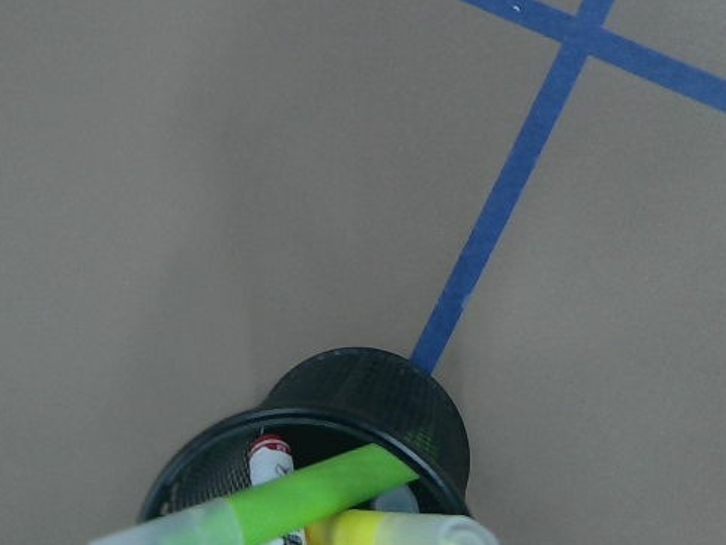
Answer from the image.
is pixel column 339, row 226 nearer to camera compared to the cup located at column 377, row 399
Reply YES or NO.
NO

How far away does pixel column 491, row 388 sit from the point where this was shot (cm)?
25.7 centimetres

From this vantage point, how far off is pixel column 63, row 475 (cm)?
28.3 centimetres

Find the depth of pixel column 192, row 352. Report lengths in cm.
27.2 centimetres

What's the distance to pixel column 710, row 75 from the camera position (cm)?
23.8 centimetres

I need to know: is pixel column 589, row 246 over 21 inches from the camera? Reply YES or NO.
NO

